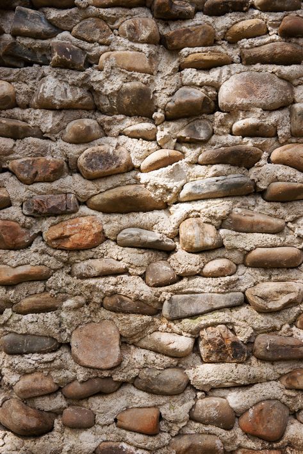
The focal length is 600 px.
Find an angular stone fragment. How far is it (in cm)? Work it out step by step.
Location: (199, 304)
Opposite edges: (162, 309), (243, 297)
Size in the image = √((243 - 162)² + (309 - 297)²) = 82 px
Physical size ≈ 18.2 cm
Distance from the camera = focal length × physical size / size in the image = 600 × 18.2 / 82 = 133.2 cm
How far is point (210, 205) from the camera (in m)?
1.361
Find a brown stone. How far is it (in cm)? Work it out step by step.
Location: (125, 200)
Opposite edges: (86, 201), (164, 202)
Size in the image = √((164 - 86)² + (202 - 201)²) = 78 px
Physical size ≈ 17.8 cm
Distance from the camera = focal length × physical size / size in the image = 600 × 17.8 / 78 = 136.9 cm
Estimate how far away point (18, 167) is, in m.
1.375
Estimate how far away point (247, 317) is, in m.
1.327
